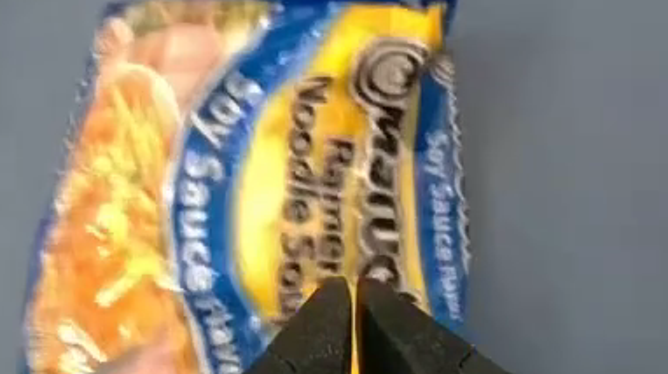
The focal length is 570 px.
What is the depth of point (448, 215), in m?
0.138
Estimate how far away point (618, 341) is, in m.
0.141
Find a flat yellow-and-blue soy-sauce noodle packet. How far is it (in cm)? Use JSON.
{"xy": [259, 198], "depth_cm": 13.4}
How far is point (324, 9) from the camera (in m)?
0.145
